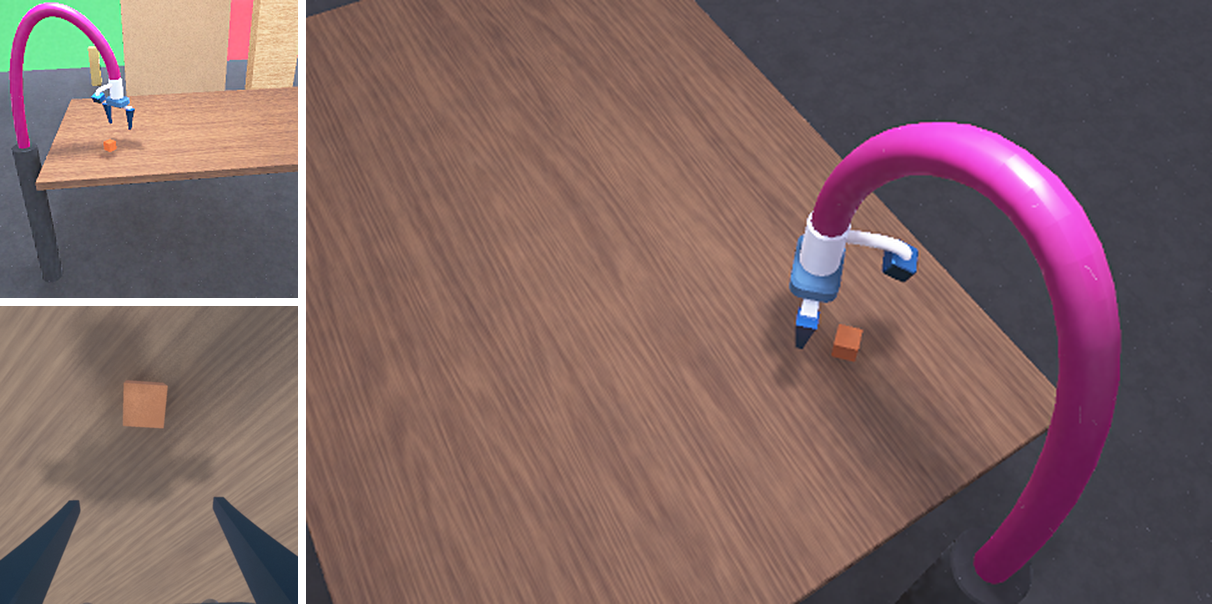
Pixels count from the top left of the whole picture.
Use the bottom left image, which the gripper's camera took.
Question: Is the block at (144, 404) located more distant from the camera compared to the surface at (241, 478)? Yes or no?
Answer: No.

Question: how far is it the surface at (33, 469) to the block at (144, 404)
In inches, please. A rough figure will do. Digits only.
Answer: 5

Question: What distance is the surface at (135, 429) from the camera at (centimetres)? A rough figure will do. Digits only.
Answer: 20

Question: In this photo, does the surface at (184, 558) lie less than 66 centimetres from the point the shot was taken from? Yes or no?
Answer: Yes.

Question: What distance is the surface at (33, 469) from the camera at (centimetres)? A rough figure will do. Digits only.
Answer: 21

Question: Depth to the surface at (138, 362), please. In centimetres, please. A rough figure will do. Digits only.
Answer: 17

